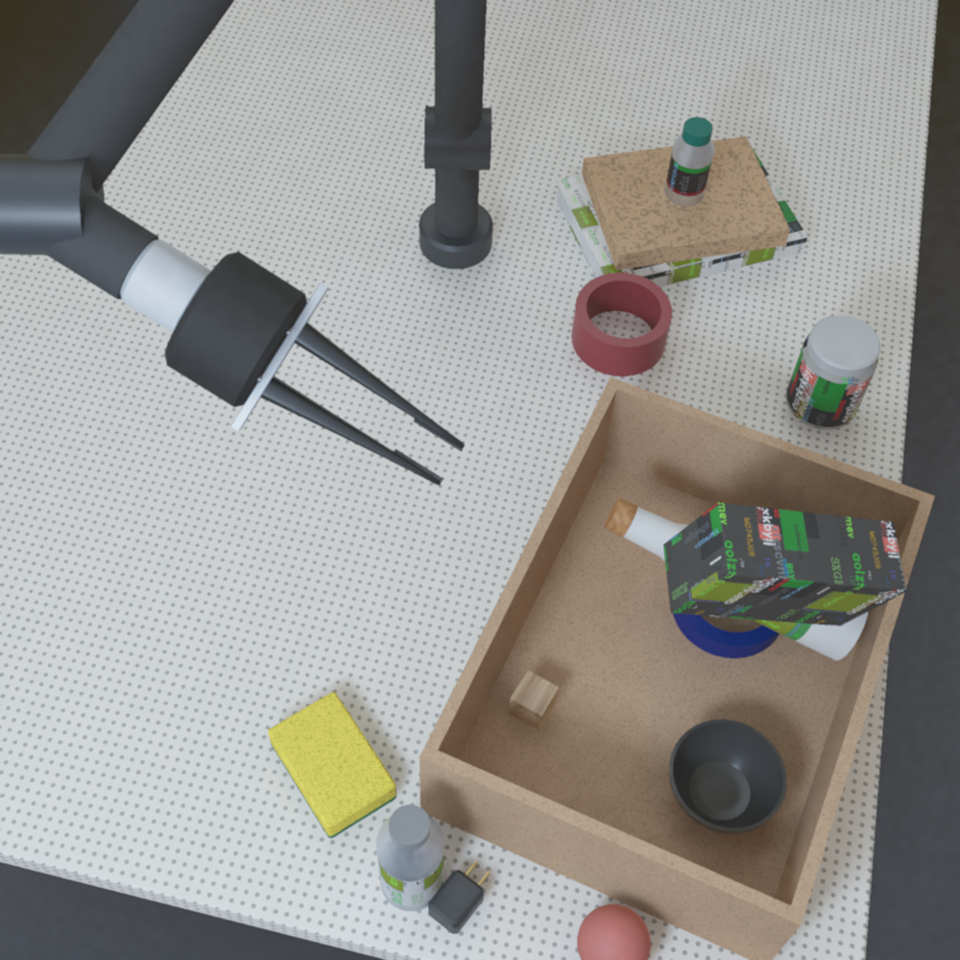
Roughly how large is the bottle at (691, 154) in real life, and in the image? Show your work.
Actual size ≈ 9.7 cm
Edges: (681, 205), (700, 117)
Size in the image = √((700 - 681)² + (205 - 117)²) = 90 px
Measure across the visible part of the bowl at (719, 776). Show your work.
Actual size ≈ 9.4 cm
Edges: (669, 776), (785, 776)
Size in the image = 785 - 669 = 116 px
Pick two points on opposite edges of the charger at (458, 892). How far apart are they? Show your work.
Actual size ≈ 3.2 cm
Edges: (445, 882), (477, 907)
Size in the image = √((477 - 445)² + (907 - 882)²) = 41 px
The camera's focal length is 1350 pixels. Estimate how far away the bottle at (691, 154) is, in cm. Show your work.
Distance from the camera = focal length × actual size / size in the image = 1350 × 9.7 / 90 = 145.5 cm
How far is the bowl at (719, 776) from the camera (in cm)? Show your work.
Distance from the camera = focal length × actual size / size in the image = 1350 × 9.4 / 116 = 109.4 cm
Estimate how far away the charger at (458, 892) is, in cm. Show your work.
Distance from the camera = focal length × actual size / size in the image = 1350 × 3.2 / 41 = 105.4 cm
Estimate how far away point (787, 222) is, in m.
1.47
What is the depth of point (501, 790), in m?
1.01
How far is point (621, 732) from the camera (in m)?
1.16
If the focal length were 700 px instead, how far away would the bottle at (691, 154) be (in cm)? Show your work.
Distance from the camera = focal length × actual size / size in the image = 700 × 9.7 / 90 = 75.4 cm
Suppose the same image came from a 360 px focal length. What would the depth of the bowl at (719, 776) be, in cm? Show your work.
Distance from the camera = focal length × actual size / size in the image = 360 × 9.4 / 116 = 29.2 cm
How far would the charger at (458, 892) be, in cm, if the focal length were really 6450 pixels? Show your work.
Distance from the camera = focal length × actual size / size in the image = 6450 × 3.2 / 41 = 503.4 cm
